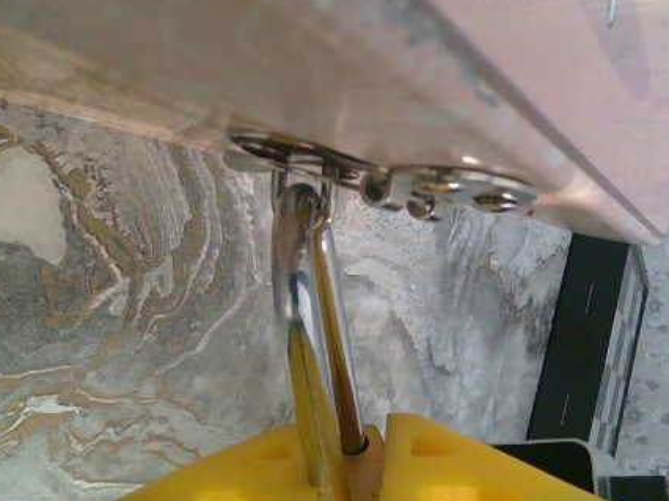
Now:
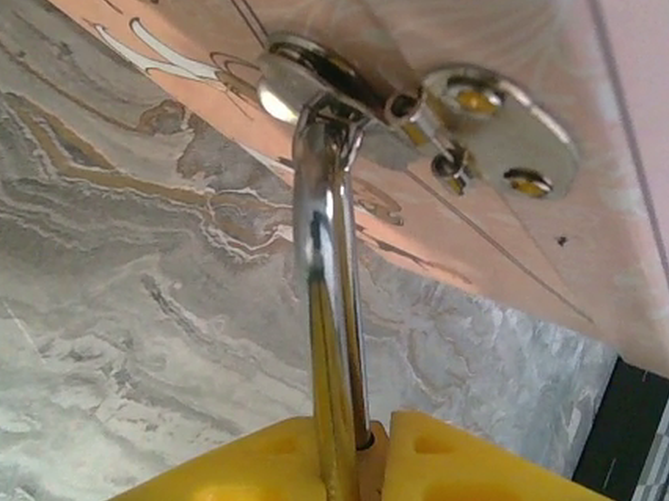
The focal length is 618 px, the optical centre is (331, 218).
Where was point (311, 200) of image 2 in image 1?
moved
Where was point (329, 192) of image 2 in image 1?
moved
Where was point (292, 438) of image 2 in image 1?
on the gripper
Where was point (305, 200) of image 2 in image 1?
moved
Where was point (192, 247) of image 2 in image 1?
out of view
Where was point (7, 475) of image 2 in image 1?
out of view
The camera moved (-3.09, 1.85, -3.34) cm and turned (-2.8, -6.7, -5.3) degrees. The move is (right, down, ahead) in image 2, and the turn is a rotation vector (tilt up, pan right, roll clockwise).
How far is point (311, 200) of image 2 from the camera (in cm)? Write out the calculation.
Same point in image 1: it moved, so can't triangulate
Depth ≈ 6.8 cm
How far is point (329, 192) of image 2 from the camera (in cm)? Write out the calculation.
Same point in image 1: it moved, so can't triangulate
Depth ≈ 6.7 cm
